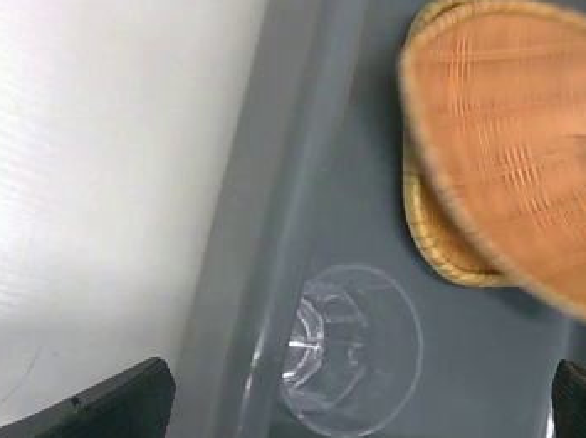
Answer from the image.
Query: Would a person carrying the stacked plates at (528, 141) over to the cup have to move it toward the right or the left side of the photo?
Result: Left
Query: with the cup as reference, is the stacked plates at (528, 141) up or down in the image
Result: Up
